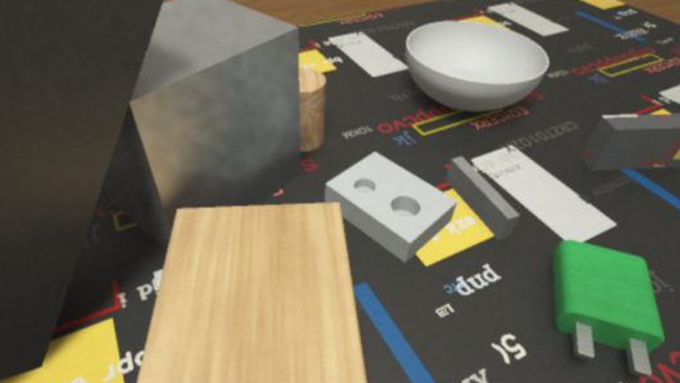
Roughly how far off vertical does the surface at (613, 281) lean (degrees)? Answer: 90 degrees
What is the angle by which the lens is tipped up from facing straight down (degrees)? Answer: 47 degrees
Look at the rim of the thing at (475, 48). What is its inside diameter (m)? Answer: 0.10m
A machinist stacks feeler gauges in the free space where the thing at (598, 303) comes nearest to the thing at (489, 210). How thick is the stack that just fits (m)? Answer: 0.02m
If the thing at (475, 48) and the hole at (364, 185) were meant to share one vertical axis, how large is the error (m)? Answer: 0.16m
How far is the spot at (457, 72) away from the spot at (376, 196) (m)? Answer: 0.19m
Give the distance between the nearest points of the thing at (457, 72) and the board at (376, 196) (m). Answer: 0.08m
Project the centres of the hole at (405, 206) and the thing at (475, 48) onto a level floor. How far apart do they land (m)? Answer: 0.16m
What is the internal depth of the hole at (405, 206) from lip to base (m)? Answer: 0.01m
